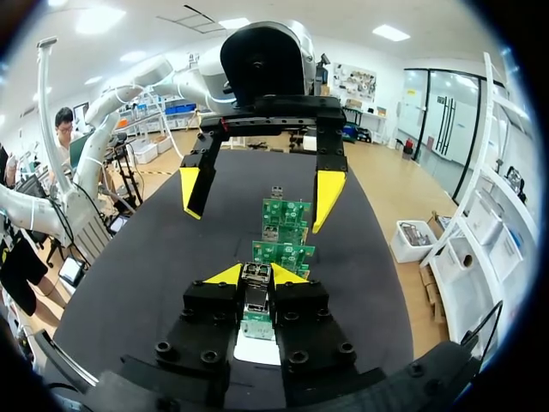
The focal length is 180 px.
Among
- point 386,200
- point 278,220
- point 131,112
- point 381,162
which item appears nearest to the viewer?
point 278,220

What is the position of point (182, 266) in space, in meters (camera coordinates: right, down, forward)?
(-0.156, 0.129, 0.310)

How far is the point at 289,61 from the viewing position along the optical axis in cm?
10.9

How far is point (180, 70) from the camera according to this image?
1.313ft

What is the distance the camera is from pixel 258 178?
58.9cm

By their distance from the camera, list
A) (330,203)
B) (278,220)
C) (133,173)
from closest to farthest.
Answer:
1. (330,203)
2. (278,220)
3. (133,173)

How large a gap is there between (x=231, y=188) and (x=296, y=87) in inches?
16.97

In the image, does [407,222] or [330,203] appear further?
[407,222]

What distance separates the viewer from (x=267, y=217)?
25.9 centimetres

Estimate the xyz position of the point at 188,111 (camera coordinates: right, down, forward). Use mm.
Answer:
(-1785, -2126, 3713)

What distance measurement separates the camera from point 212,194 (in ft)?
1.68

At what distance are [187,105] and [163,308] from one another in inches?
181.68

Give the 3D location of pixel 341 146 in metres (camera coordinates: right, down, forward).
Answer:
(0.057, -0.039, 0.118)

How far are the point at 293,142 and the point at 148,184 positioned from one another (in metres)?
2.28

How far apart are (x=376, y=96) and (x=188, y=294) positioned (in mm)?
4731

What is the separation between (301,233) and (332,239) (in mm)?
149

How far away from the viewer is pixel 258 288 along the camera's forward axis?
100mm

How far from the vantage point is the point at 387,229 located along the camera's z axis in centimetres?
138.7

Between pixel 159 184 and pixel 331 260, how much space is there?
2.22 metres

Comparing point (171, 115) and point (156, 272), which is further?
point (171, 115)

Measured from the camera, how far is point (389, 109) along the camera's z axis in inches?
124.61

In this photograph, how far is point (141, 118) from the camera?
258.9 cm
